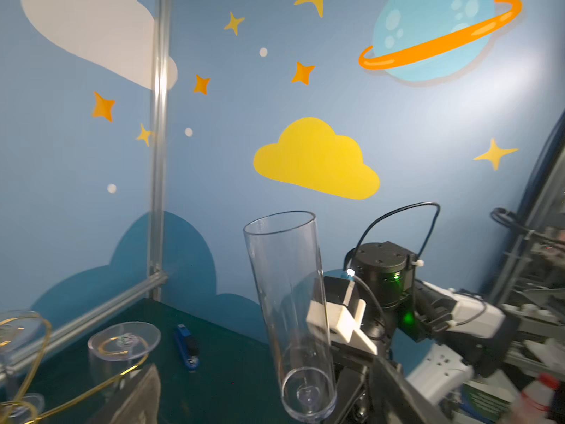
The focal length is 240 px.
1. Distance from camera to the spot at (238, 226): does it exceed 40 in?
no
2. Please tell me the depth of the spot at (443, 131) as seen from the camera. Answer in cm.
62.9 cm, roughly.
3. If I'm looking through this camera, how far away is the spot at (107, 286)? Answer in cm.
68.1 cm from the camera.
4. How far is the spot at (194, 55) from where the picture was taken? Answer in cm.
Roughly 72.4 cm from the viewpoint.
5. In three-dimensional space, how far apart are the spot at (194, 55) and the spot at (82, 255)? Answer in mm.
approx 618 mm
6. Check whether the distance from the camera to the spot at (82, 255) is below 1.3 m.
yes
